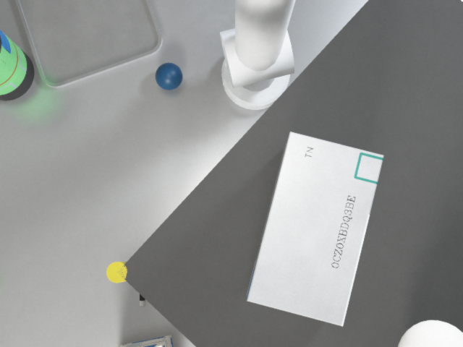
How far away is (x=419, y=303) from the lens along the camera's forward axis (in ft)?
1.88

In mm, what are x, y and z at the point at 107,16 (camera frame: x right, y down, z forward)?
(-199, -252, 1152)

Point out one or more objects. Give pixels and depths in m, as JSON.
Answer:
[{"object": "box", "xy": [315, 228], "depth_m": 0.505}]

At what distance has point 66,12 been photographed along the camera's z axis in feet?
3.79

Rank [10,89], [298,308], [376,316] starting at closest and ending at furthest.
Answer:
1. [298,308]
2. [376,316]
3. [10,89]

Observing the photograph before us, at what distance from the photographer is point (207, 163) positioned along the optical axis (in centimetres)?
112.5

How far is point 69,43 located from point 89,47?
1.26 inches

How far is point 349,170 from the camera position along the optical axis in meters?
0.51

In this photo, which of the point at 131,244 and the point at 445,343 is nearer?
the point at 445,343

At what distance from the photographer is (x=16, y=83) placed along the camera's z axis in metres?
1.09

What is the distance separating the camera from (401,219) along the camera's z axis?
58.2cm

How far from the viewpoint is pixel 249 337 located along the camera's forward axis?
1.881 ft

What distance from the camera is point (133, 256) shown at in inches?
22.92

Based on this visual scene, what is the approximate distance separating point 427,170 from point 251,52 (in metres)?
0.35

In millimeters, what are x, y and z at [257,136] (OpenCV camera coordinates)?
(21, -31, 592)

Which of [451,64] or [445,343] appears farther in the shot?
[451,64]

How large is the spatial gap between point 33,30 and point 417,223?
78.6cm

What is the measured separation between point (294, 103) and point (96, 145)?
598 mm
